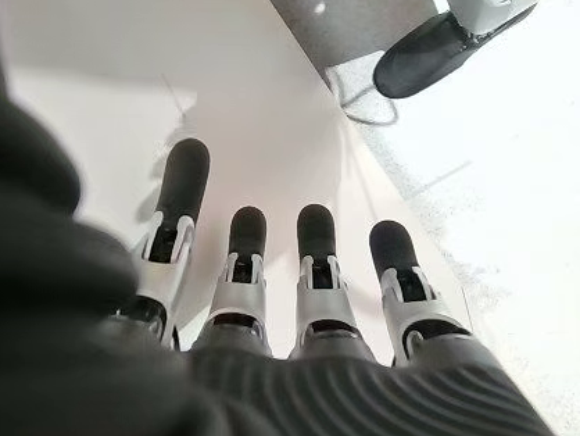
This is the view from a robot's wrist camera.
The surface at [532, 124] — depth in millimetres? 515
Report the depth value at the surface at [537, 361]. In millimetres, please. 580
I'm checking: the surface at [502, 335] further than 400 millimetres from the camera? yes
Give me the range from the camera to the surface at [353, 77]. In millimetres, please. 547
From where this photo was taken, how far away is the surface at [530, 383] in millimetres? 589
The surface at [575, 102] — depth in millimetres? 497
What's the as-the-crow-flies distance from the surface at [532, 124] to the surface at [530, 383] in millimetres? 351
In this picture, how far from the camera is the surface at [398, 113] in millimetres? 549
